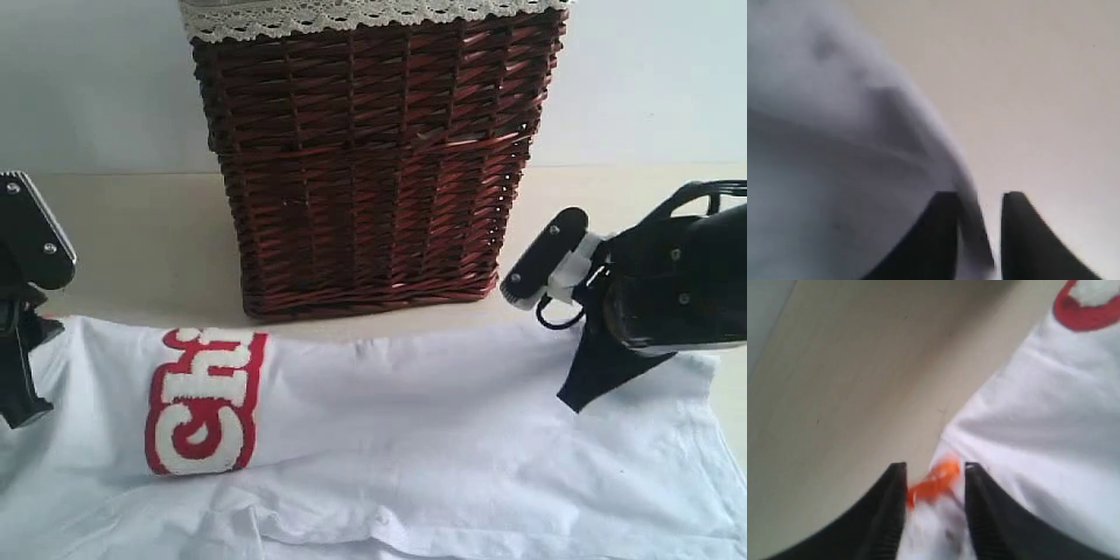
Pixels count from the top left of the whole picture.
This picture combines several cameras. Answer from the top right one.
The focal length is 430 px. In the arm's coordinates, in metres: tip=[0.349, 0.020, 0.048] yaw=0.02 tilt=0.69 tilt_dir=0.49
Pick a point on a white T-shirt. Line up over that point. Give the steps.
White T-shirt: pixel (797, 172)
Spot straight below the gripper: (868, 169)
Offset right in the picture ≈ -0.028 m
Offset up in the picture ≈ 0.002 m
Picture right, in the arm's axes = (cos(yaw), sin(yaw)) = (cos(0.02), sin(0.02)) = (1.000, 0.020)
Picture up, in the arm's axes = (-sin(yaw), cos(yaw)) = (-0.020, 1.000)
Move = offset right × picture right + offset up × picture up = -0.028 × (1.000, 0.020) + 0.002 × (-0.020, 1.000) = (-0.028, 0.001) m
Target = tip + move = (0.349, 0.020) + (-0.028, 0.001) = (0.321, 0.021) m
Length of the move = √((-0.028)² + 0.001²) = 0.028 m
Lined up to begin with (within 0.02 m)? 0.028 ≥ 0.02, so no
